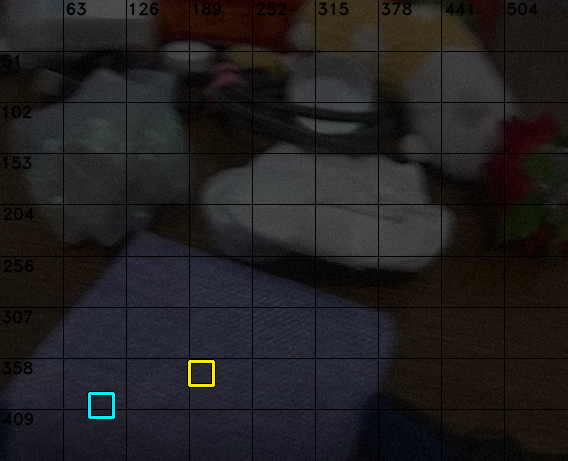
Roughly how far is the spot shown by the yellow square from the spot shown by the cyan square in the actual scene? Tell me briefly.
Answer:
Straight line: 3.1 cm.
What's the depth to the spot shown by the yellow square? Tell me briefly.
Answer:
Approximately 16.1 cm.
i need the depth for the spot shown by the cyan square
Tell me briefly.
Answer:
Somewhere near 14.8 cm.
